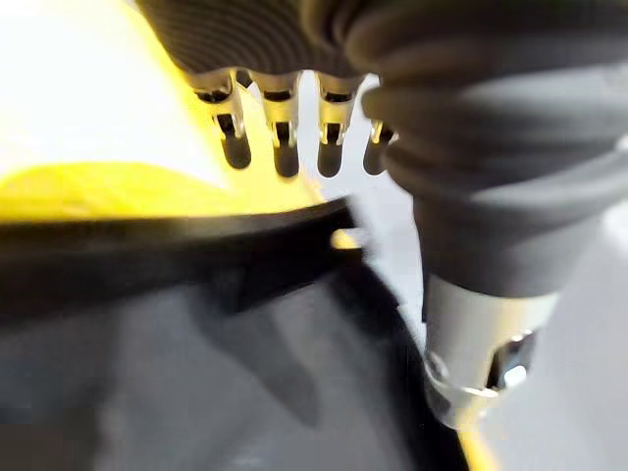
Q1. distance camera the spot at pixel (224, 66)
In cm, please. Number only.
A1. 8.0

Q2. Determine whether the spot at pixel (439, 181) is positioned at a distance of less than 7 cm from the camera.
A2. Yes.

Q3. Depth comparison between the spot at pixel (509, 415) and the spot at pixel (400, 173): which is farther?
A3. spot at pixel (509, 415)

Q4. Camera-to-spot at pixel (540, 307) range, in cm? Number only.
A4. 6.2

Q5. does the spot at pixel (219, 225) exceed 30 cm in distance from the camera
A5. No.

